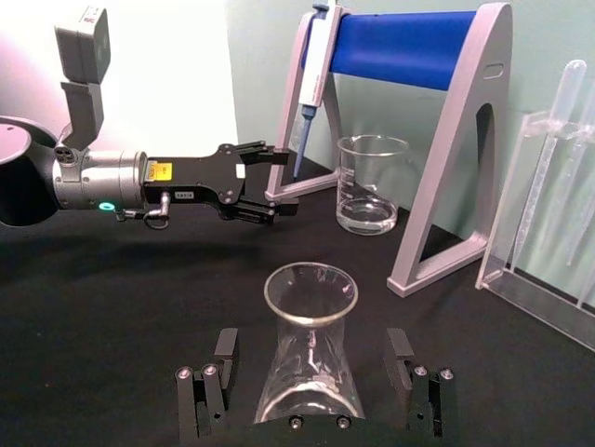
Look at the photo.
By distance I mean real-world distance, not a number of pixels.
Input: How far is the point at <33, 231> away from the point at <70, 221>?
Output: Around 48 mm
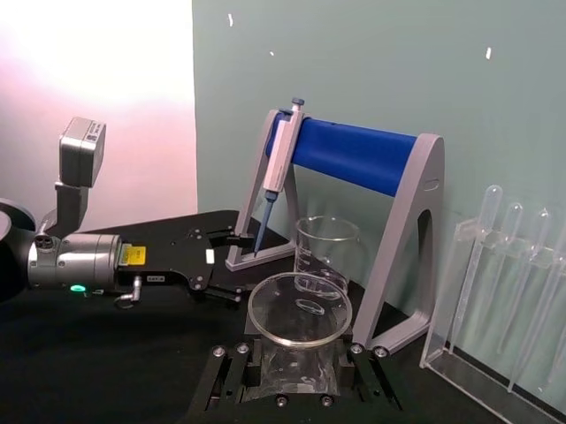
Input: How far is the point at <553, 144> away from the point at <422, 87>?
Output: Around 168 mm
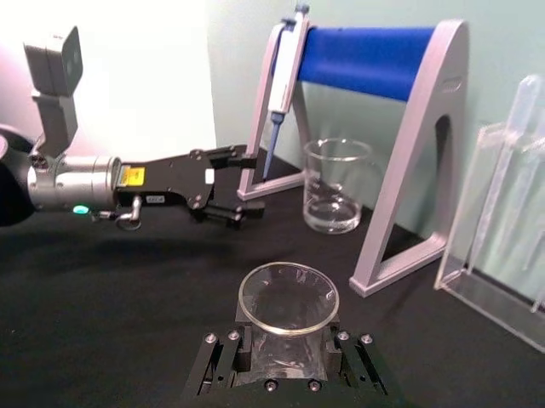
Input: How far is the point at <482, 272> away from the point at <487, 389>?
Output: Around 170 mm
